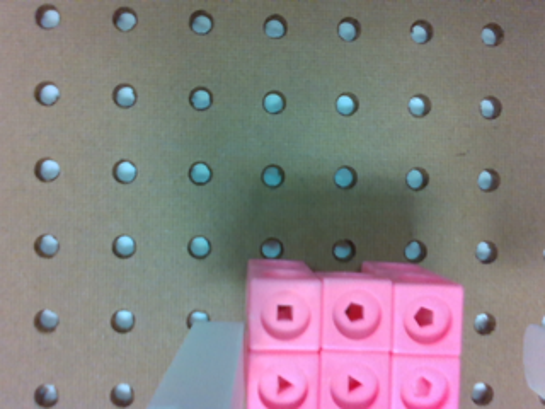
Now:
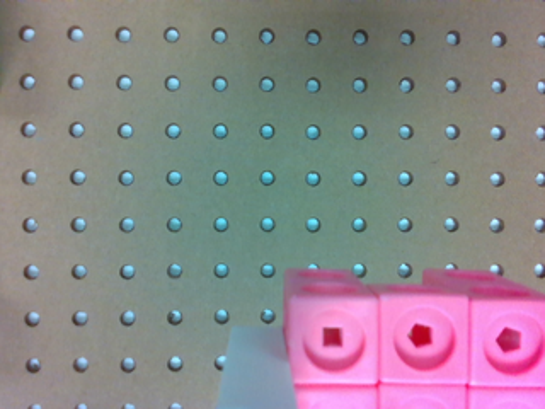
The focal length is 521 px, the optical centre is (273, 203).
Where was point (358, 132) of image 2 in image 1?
[345, 104]
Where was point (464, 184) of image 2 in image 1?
[507, 190]
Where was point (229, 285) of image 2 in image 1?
[135, 343]
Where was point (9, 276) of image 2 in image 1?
out of view
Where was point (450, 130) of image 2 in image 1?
[488, 105]
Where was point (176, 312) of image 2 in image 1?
[49, 385]
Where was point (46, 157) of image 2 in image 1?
out of view
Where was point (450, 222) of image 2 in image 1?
[484, 248]
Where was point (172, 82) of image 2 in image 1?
[49, 17]
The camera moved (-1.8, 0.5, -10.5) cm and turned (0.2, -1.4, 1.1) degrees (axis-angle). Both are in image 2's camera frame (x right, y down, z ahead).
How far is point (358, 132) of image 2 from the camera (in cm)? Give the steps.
Same point in image 1: (345, 104)
Lens distortion: small
Without the rotation = (345, 104) rotated by (-0.2, 1.4, -1.1) degrees = (356, 104)
Disparity in y = 104 - 132 = -28 px
Pixels from centre = 104 - 203 = -99 px
Depth = (focal length × move down - pixels from centre × move ahead) / disparity = (521 × 0.5 - (-99) × (-10.5)) / (-28) = (260.5 - 1039.5) / (-28) = -779 / (-28) = 27.8 cm
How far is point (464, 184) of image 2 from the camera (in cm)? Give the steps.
Same point in image 1: (507, 190)
Lens distortion: small
Without the rotation = (507, 190) rotated by (-0.2, 1.4, -1.1) degrees = (522, 187)
Disparity in x = 522 - 464 = 58 px
Pixels from centre = 522 - 273 = 249 px
Depth = (focal length × move right - pixels from centre × move ahead) / disparity = (521 × (-1.8) - 249 × (-10.5)) / 58 = (-937.8 - (-2614.5)) / 58 = 1676.7 / 58 = 28.9 cm
